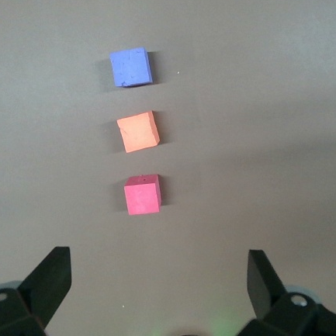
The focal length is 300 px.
The orange block at <139, 131> — how wide is it in reality?
Options: 124 mm | 34 mm | 236 mm | 65 mm
Answer: 65 mm
Estimate how far from the lens the purple-blue cube at <132, 67> is.
Options: 523 mm | 840 mm | 325 mm | 1349 mm
Answer: 523 mm
How far is the orange block at <139, 131> from the pinkish-red cube at <142, 195>?
Options: 199 mm | 123 mm
Answer: 123 mm
Say the depth of the orange block at <139, 131>.
Options: 541 mm | 367 mm
Answer: 541 mm
